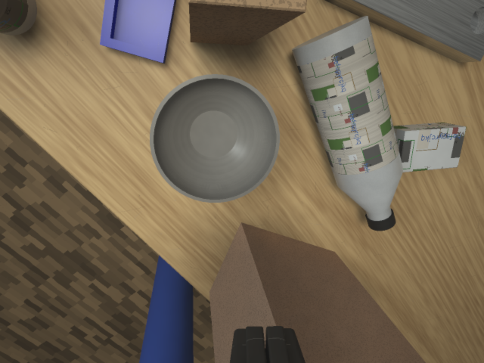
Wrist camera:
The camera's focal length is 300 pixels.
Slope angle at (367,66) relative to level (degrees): 17
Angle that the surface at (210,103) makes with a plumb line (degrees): 59
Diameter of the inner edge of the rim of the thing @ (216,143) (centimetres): 11.3
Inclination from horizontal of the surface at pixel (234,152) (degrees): 29
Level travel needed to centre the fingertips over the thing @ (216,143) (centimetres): 4.2
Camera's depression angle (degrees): 69
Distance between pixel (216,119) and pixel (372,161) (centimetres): 15.8
